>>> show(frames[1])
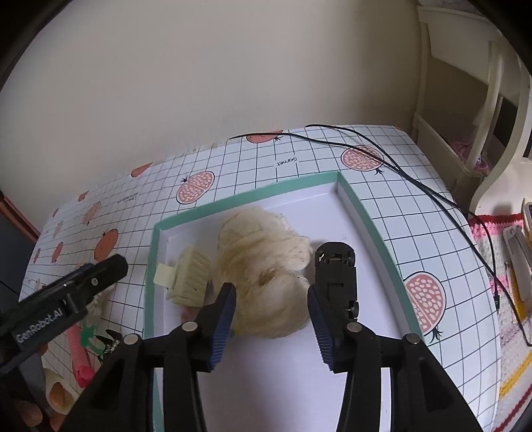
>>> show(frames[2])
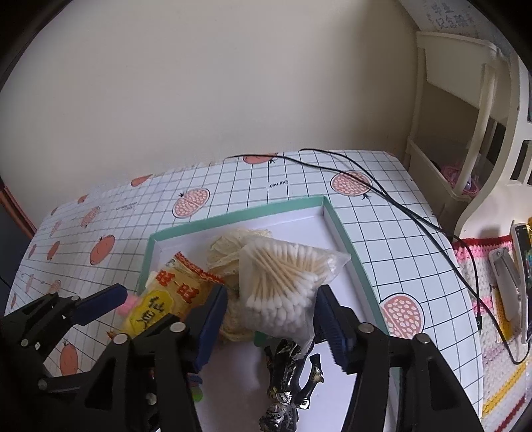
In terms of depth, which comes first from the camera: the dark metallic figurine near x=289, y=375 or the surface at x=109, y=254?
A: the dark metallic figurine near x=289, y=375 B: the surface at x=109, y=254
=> A
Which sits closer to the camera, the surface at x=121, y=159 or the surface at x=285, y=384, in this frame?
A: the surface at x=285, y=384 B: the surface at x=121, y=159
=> A
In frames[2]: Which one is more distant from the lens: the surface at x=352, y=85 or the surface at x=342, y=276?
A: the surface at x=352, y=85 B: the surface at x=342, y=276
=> A
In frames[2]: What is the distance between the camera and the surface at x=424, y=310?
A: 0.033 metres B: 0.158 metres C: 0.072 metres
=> B
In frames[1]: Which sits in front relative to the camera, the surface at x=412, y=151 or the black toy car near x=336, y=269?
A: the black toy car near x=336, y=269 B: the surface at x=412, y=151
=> A
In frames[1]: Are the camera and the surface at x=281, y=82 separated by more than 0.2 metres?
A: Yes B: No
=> A
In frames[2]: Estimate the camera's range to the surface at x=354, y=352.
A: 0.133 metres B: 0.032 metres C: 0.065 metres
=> C
